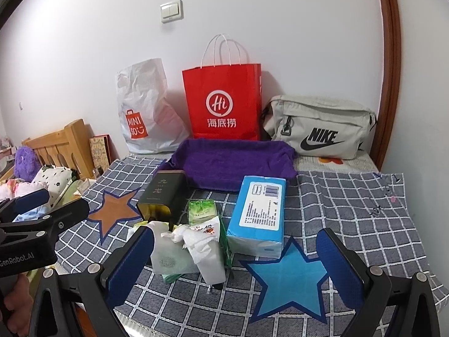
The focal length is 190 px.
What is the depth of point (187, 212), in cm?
40.7
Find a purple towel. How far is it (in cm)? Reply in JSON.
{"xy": [213, 164], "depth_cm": 55.2}
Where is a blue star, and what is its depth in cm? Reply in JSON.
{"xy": [290, 280], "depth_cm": 25.9}
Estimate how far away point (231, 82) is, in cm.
51.5
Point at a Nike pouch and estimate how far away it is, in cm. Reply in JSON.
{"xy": [319, 127], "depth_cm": 51.6}
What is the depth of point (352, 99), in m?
0.573
